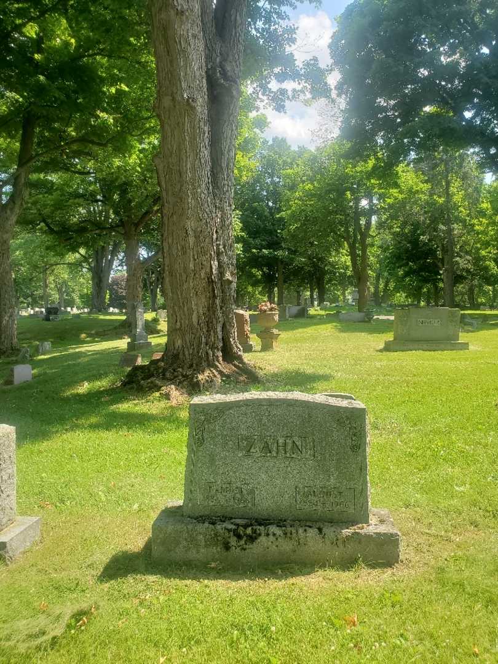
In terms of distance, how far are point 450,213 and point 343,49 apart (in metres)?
17.0

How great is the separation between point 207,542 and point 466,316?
3008 cm

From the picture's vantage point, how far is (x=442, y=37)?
1830 cm

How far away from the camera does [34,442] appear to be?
729 cm

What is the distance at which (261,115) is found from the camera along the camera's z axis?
24.7 m

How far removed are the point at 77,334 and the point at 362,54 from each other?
20.9 metres

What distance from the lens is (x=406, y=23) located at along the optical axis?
731 inches

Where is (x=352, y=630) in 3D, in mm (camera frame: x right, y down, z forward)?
(641, 1847, 2898)

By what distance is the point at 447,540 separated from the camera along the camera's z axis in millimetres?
4074

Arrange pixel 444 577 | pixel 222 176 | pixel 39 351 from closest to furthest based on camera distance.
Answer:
pixel 444 577 < pixel 222 176 < pixel 39 351

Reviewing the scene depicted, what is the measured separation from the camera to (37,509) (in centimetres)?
503

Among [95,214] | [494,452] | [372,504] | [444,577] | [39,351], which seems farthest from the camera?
[95,214]

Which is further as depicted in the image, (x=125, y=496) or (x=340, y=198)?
(x=340, y=198)

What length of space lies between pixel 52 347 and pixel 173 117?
17351 mm

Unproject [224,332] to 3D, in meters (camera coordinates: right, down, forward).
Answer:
(-0.58, 0.01, 11.16)

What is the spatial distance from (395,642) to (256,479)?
5.05 ft

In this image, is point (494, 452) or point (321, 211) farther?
point (321, 211)

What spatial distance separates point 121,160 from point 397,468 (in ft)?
58.9

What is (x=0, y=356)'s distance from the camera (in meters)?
18.1

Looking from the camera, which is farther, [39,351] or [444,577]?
[39,351]

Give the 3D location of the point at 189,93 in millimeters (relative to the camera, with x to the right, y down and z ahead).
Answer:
(-1239, -4924, 9680)

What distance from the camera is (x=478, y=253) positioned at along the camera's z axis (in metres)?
43.2

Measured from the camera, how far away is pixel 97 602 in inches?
129
